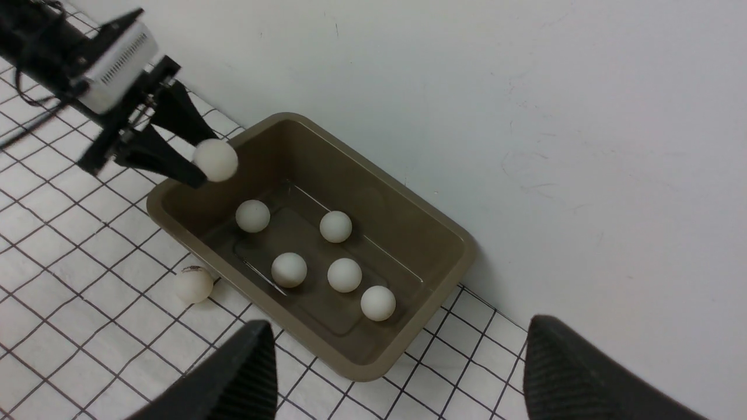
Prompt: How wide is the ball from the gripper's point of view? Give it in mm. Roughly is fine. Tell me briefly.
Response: Roughly 36 millimetres.

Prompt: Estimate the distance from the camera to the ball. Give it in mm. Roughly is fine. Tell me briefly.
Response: Roughly 486 millimetres.

